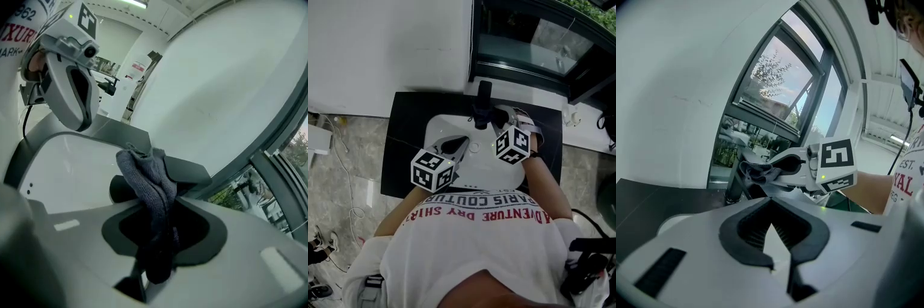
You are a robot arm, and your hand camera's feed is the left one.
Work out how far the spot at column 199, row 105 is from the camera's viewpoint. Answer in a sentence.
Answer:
Looking through the camera, the spot at column 199, row 105 is about 11.0 in away.
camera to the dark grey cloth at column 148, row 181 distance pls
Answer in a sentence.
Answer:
The dark grey cloth at column 148, row 181 sits 3.8 in from the camera.
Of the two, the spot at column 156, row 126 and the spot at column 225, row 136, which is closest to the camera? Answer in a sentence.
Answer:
The spot at column 156, row 126 and the spot at column 225, row 136 differ in depth, and the closer of them is the spot at column 225, row 136.
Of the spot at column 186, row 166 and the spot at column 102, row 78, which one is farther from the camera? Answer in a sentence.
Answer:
Between the spot at column 102, row 78 and the spot at column 186, row 166, the more distant from the lens is the spot at column 102, row 78.
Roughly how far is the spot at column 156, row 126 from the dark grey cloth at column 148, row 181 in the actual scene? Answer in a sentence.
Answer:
The Euclidean distance from the spot at column 156, row 126 to the dark grey cloth at column 148, row 181 measures 20.3 in.
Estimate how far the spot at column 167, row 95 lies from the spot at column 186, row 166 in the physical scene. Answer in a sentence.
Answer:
The segment joining the spot at column 186, row 166 and the spot at column 167, row 95 has a length of 23.8 in.
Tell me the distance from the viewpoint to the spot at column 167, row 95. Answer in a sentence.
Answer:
The distance from the camera to the spot at column 167, row 95 is 22.1 in.
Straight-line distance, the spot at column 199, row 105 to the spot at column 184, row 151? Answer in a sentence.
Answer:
The real-world distance between the spot at column 199, row 105 and the spot at column 184, row 151 is approximately 7.2 in.
